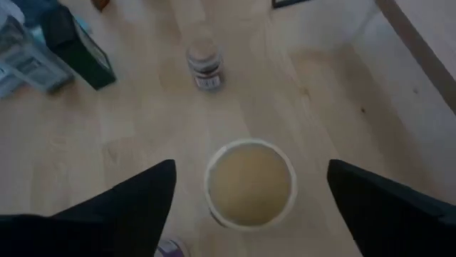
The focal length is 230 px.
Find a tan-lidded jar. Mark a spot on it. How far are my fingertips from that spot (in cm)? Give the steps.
Where the fingertips would meet: at (252, 167), depth ≈ 10.9 cm
Tan-lidded jar: at (203, 51), depth ≈ 24.8 cm
Ahead = object depth − fingertip depth = 24.8 − 10.9 = 13.9 cm
Right of the fingertips ≈ -3.9 cm
Down from the fingertips ≈ -10.2 cm
Straight-line distance = √(ahead² + right² + down²) = √(13.9² + (-3.9)² + (-10.2)²) = 17.7 cm
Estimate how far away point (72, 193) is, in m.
0.260
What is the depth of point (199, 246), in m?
0.233
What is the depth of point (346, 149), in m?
0.259
